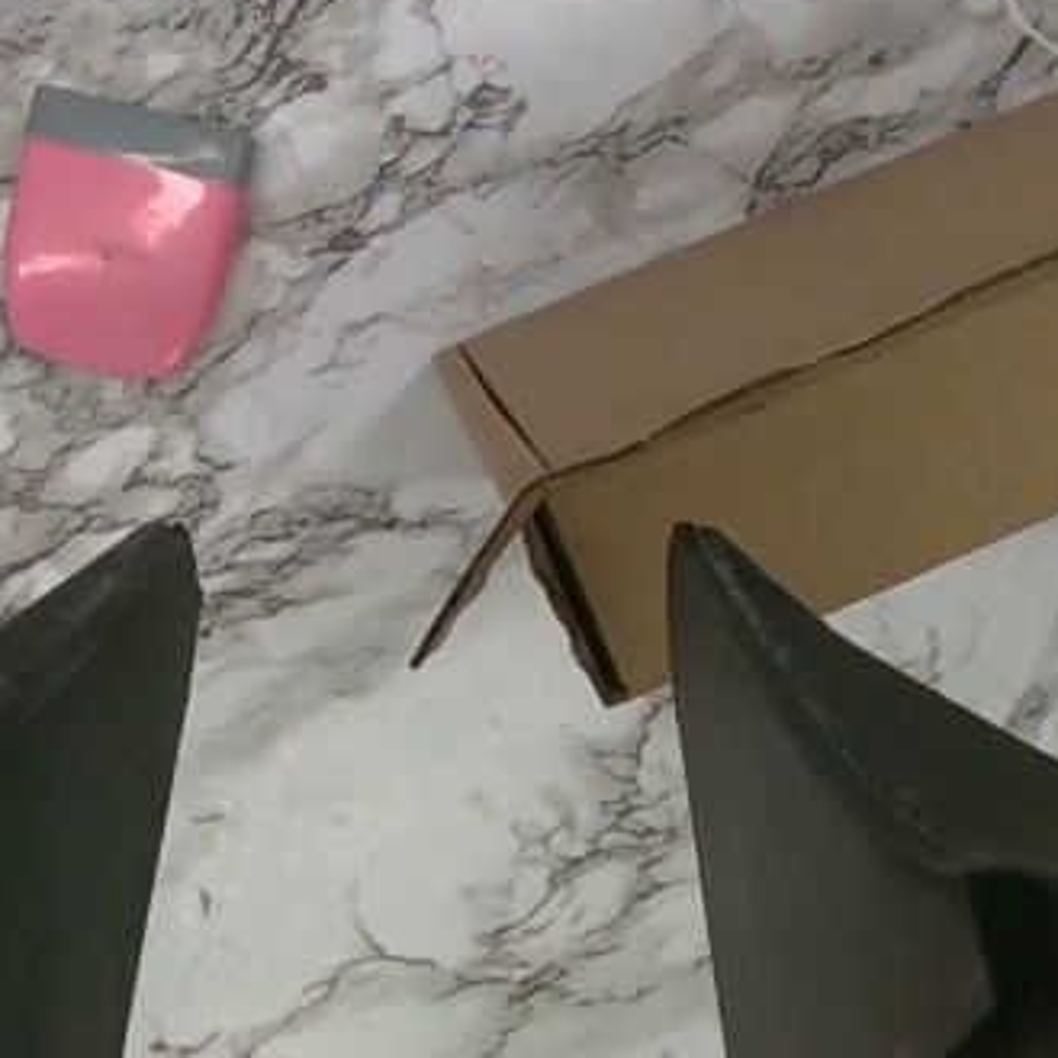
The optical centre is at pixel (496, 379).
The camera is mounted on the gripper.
<question>Where is the pink eraser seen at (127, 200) located with respect to the camera? Answer as x, y, z in mm, with axes x forward, y right, z up.</question>
<answer>(266, -70, 34)</answer>
